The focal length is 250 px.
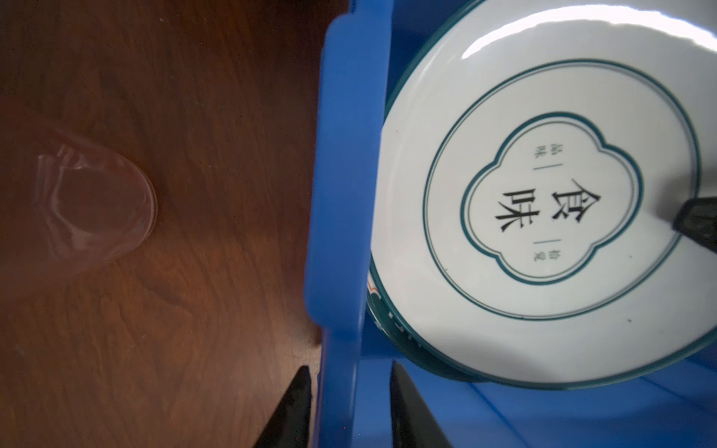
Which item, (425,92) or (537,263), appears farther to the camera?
(537,263)

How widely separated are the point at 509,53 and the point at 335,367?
0.148 m

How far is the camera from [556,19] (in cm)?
11.2

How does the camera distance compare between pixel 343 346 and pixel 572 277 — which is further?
pixel 572 277

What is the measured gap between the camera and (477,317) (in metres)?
0.154

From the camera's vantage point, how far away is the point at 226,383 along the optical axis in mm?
170

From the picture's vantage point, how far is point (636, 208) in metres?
0.136

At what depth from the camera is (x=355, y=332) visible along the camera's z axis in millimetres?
83

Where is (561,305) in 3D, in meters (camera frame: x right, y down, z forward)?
(0.129, 0.042, 0.155)

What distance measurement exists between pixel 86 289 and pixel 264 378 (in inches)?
4.66

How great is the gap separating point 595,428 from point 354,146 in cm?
19.8

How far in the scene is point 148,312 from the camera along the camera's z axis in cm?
15.7

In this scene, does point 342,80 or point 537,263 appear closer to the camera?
point 342,80

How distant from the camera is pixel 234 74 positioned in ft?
0.511

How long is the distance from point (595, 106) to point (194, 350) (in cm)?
26.3

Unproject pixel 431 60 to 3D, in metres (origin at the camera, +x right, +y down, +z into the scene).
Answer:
(0.037, -0.076, 0.118)

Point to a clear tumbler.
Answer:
(89, 209)

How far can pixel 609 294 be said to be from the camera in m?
0.149
